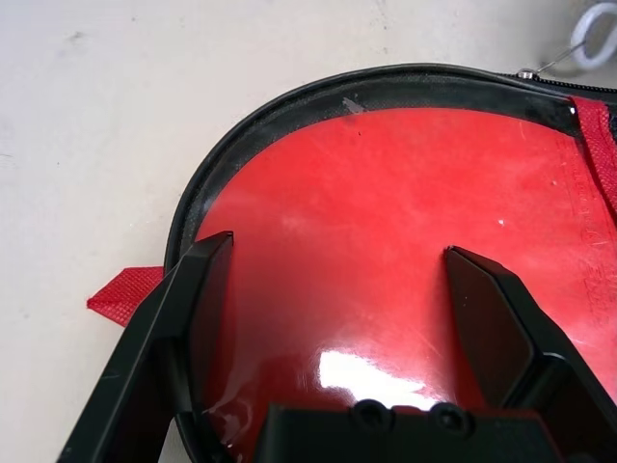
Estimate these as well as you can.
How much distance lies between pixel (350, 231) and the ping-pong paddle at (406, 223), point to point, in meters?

0.019 metres

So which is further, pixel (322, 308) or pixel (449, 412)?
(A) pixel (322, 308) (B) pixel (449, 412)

(A)

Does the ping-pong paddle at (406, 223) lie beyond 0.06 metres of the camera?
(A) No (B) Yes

(B)

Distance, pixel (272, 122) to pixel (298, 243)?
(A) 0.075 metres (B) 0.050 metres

(B)

